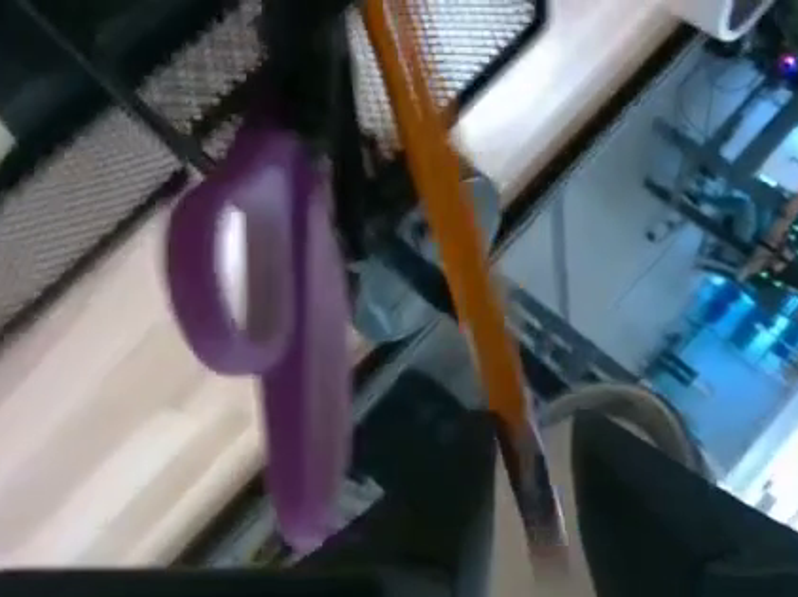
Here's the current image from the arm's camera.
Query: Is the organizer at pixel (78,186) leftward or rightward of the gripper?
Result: My answer: left.
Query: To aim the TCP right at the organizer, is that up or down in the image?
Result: Shift up, then it points at the organizer.
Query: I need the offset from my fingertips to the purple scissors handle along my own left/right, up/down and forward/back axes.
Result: The purple scissors handle is 5.4 centimetres to the left, 1.1 centimetres up and 1.8 centimetres forward.
